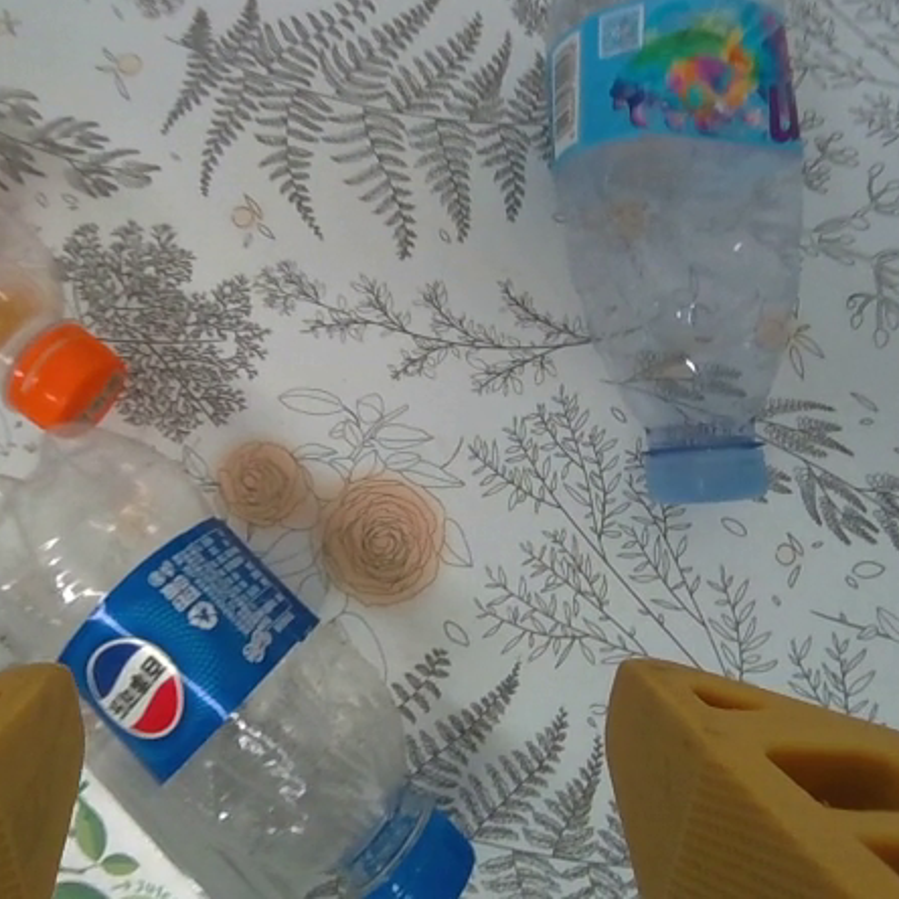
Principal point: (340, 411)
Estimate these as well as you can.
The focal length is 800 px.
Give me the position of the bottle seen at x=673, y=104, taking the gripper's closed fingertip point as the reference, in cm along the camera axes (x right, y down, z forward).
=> (8.6, -11.4, 11.2)
